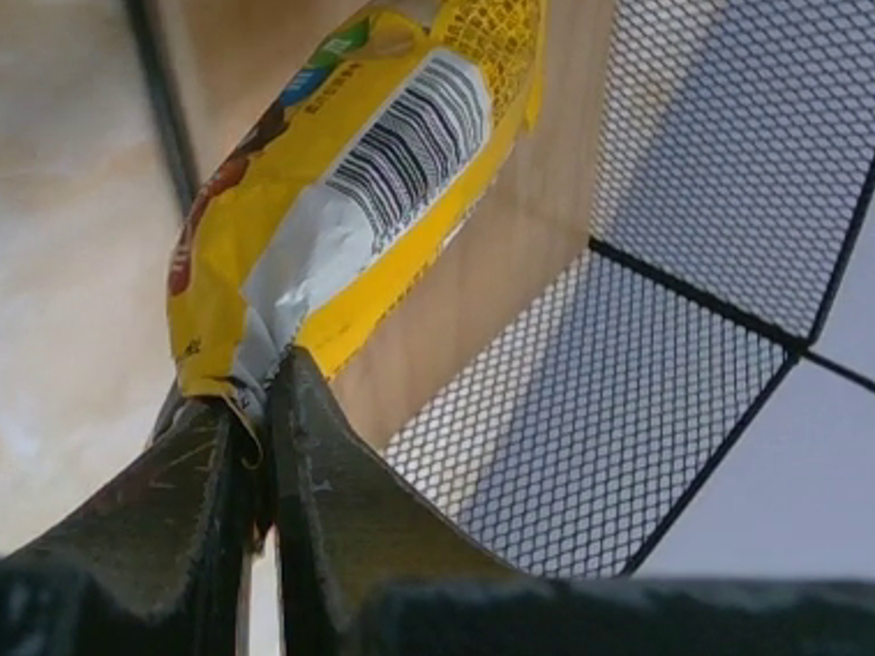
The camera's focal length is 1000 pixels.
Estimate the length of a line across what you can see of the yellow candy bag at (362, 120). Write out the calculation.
Real size ≈ 3.4 cm
Opposite edges: (300, 69), (470, 209)
Size in pixels = √((470 - 300)² + (209 - 69)²) = 220 px
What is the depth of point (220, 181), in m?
0.140
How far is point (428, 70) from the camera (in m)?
0.146
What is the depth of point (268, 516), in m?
0.101
